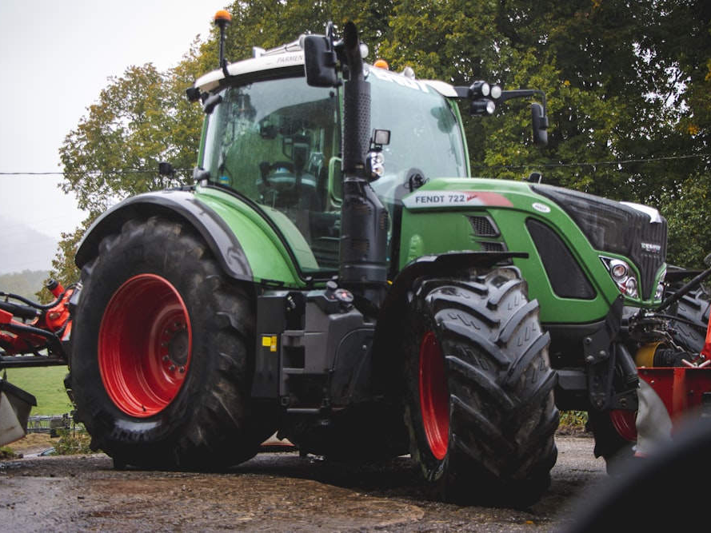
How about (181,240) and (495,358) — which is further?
(181,240)

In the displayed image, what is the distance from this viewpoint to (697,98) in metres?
20.2

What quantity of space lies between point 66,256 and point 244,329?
3297 centimetres

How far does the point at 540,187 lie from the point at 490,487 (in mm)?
1983

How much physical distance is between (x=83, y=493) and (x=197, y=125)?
96.3 feet

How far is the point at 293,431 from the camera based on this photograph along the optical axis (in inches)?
290

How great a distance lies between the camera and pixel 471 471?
4.76m

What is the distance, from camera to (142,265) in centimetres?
702

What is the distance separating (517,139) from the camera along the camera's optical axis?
857 inches

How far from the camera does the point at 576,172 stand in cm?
2174

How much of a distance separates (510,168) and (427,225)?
1557 cm

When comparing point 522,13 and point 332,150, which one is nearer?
point 332,150

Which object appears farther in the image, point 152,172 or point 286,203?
point 152,172

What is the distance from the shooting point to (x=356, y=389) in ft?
19.2

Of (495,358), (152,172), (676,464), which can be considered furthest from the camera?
(152,172)

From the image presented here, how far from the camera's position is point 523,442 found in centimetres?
463

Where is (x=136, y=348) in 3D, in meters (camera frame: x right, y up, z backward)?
(-1.69, -0.63, -7.38)

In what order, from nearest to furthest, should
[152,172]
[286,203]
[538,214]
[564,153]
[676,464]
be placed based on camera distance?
[676,464]
[538,214]
[286,203]
[564,153]
[152,172]

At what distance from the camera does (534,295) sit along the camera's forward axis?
5765mm

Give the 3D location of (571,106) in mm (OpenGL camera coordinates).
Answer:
(5034, 3729, -22289)

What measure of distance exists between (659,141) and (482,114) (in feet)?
52.0

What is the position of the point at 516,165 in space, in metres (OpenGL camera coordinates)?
(3.56, 2.23, -21.19)

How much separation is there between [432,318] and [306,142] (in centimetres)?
222
